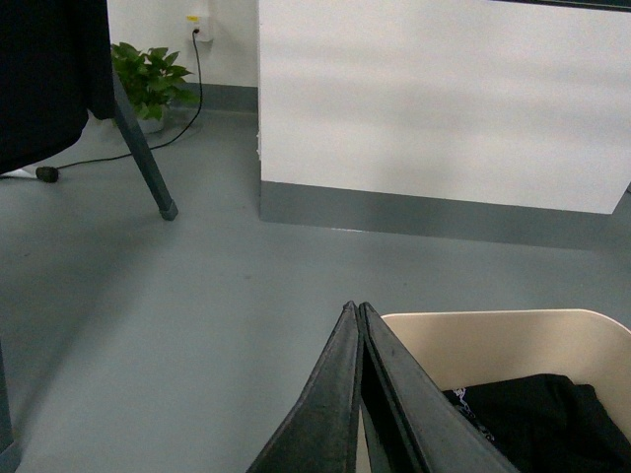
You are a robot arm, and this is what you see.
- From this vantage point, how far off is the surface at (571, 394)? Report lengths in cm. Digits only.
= 55.2
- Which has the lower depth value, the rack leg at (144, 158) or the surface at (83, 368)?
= surface at (83, 368)
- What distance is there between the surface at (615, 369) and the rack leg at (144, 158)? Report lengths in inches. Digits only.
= 35.7
